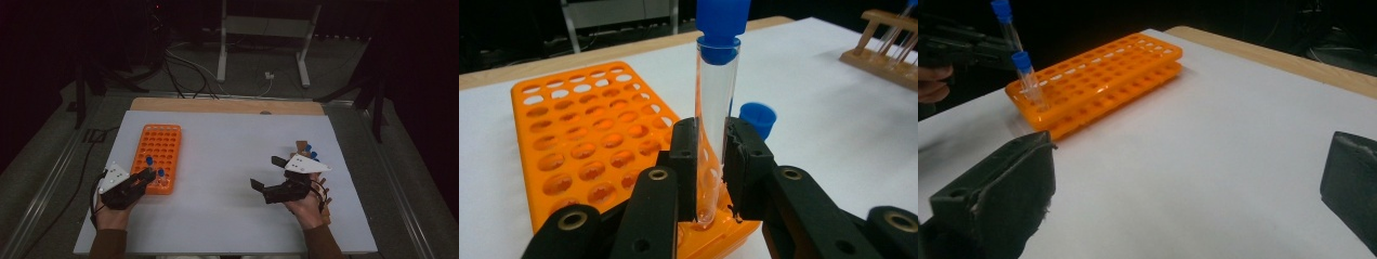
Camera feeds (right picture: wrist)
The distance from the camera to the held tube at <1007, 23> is 11 inches.
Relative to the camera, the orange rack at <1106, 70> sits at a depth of 16 inches.
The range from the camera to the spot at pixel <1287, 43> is 59 inches.
